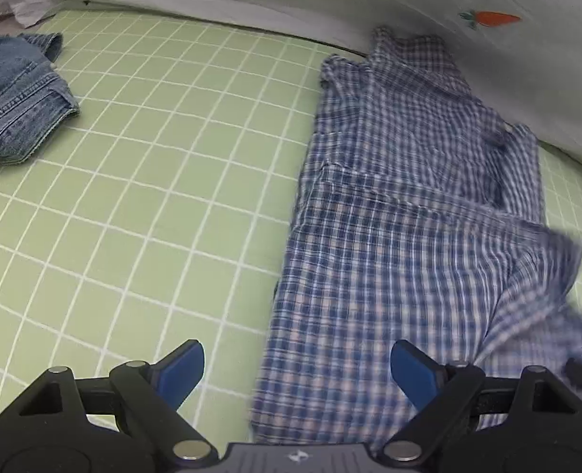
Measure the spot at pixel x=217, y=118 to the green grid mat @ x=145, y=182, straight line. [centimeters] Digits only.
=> 10.5
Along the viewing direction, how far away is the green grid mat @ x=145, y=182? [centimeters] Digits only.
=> 29.3
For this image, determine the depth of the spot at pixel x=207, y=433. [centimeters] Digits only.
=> 20.8
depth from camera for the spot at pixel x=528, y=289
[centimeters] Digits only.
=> 28.3
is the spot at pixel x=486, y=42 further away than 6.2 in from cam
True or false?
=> true
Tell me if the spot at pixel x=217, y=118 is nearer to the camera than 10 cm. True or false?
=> false
